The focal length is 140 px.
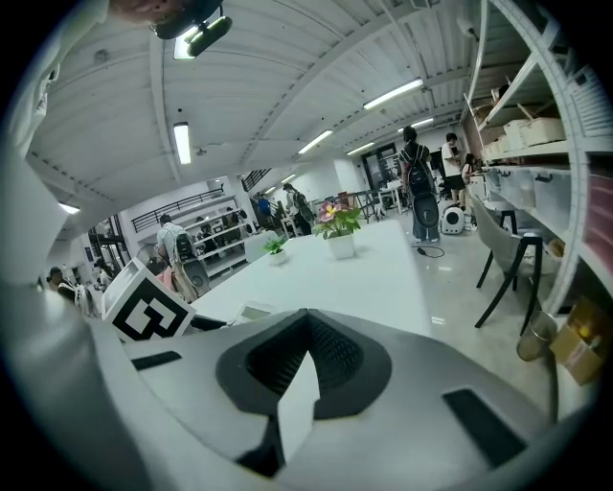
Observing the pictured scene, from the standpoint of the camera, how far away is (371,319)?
174 millimetres

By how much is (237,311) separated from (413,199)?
90.00 inches

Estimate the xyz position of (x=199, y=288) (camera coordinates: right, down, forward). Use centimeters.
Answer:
(-154.3, 69.4, 170.8)

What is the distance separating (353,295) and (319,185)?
5040mm

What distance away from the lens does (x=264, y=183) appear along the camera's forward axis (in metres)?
4.849

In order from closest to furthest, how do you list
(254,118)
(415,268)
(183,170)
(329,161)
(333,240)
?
(415,268) → (333,240) → (254,118) → (183,170) → (329,161)

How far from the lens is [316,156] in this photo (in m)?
4.599

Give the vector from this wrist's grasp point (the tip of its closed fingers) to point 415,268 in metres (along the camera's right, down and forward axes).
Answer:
(0.212, 0.003, 0.133)

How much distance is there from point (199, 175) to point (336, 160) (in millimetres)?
4325

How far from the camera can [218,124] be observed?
201.7 centimetres

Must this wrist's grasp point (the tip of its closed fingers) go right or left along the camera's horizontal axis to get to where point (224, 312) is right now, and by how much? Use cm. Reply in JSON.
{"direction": "left", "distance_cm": 19.8}

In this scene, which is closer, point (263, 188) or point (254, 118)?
point (254, 118)

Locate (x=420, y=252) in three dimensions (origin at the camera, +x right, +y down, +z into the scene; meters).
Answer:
(1.506, 0.182, 1.654)

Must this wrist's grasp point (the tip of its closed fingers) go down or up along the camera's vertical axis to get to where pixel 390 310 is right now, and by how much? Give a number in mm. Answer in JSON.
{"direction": "down", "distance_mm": 47}

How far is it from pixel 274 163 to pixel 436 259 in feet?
16.001

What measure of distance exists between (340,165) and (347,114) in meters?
1.663

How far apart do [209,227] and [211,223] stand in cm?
11.7

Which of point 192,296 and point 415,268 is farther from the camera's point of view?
point 192,296

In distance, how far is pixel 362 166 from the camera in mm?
4788

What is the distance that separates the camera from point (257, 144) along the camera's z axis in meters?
3.114

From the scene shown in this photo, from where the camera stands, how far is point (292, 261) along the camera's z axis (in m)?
0.494

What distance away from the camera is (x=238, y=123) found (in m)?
2.253

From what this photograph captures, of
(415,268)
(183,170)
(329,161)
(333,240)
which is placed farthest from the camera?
(329,161)

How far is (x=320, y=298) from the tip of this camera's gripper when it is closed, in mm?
161

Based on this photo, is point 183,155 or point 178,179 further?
point 178,179

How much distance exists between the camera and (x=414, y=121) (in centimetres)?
319.2

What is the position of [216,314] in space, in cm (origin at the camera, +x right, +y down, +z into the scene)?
(-22.9, 18.7, 30.3)
